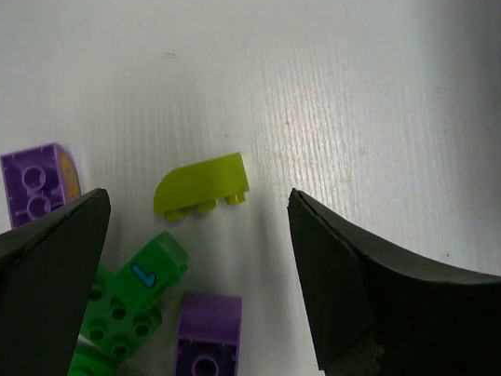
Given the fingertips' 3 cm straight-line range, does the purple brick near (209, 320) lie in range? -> No
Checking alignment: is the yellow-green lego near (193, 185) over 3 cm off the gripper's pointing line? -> No
